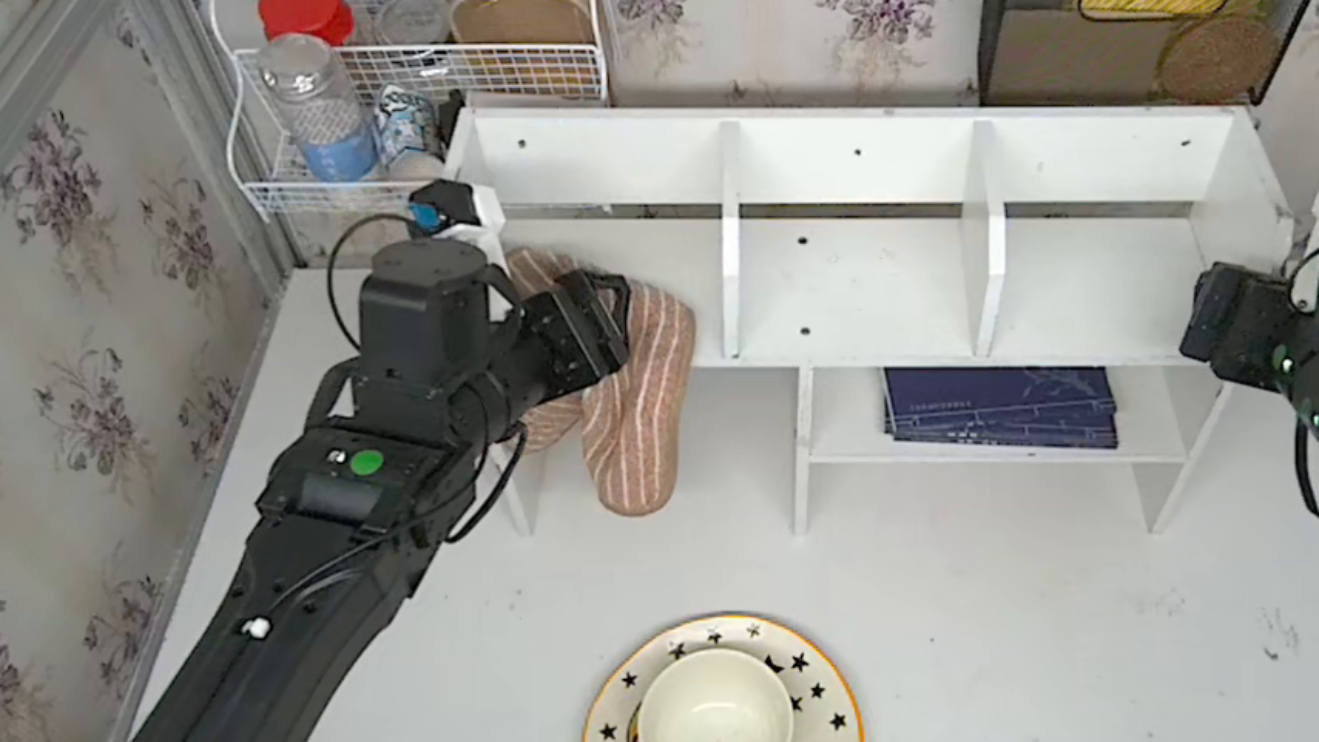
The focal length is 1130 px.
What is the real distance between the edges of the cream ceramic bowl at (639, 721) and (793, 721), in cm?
11.9
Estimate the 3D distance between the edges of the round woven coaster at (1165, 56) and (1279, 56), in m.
0.100
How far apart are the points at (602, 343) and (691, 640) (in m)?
0.335
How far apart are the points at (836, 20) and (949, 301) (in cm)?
35.5
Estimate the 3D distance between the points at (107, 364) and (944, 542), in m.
0.741
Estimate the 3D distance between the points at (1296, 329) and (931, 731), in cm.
42.8
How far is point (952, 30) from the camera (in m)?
1.062
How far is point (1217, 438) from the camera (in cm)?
89.8
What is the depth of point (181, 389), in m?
1.074
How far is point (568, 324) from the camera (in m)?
0.667
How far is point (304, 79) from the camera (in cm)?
85.7
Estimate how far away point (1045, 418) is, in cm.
92.0
